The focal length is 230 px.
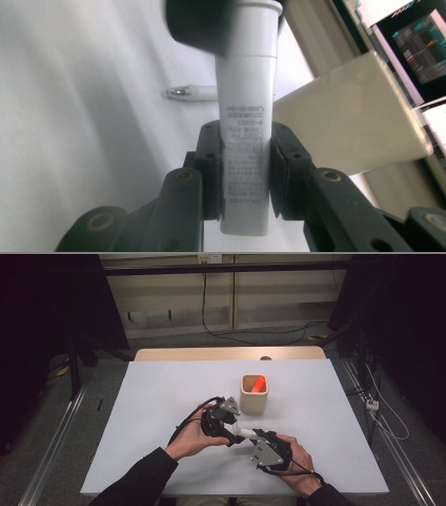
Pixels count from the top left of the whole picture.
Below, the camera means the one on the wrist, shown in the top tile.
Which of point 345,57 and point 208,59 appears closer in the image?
point 208,59

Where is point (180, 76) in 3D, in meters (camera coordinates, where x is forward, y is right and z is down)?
(0.172, -0.032, -0.037)

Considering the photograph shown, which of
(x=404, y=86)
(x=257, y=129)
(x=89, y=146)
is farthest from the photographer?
(x=404, y=86)

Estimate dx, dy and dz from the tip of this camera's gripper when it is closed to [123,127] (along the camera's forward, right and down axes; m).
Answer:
(0.011, -0.062, -0.006)

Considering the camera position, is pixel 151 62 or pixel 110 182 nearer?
pixel 110 182

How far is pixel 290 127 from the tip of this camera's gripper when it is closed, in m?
0.095

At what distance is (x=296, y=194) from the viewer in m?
0.074

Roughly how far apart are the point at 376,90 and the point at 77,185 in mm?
182

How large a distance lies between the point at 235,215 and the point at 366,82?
133mm

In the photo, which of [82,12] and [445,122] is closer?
[82,12]

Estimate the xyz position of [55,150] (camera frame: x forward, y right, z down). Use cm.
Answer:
(9.7, -7.2, 1.1)

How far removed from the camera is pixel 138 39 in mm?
156

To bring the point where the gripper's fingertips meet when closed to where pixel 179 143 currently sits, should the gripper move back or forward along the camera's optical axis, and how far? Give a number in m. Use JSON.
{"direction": "forward", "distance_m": 0.034}

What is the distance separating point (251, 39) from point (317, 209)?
0.181 feet

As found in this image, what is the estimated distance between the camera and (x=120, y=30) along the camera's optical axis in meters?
0.148

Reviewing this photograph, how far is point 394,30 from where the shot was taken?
4.745 ft

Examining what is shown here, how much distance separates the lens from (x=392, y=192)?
4.440 ft

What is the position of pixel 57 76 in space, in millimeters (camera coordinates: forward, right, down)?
(109, -80, -24)

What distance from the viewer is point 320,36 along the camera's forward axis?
4.551 ft

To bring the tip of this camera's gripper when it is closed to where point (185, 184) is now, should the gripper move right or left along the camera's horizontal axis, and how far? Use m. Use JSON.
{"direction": "left", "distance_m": 0.019}

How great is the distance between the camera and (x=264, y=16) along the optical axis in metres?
0.074

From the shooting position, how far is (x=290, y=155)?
0.075 m

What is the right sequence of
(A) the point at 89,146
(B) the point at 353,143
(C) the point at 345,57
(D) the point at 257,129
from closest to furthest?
1. (D) the point at 257,129
2. (A) the point at 89,146
3. (B) the point at 353,143
4. (C) the point at 345,57

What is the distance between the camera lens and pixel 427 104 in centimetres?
138.0

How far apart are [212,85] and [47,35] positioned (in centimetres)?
11.4

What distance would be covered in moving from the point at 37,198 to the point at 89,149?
27 mm

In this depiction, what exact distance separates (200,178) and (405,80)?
5.979ft
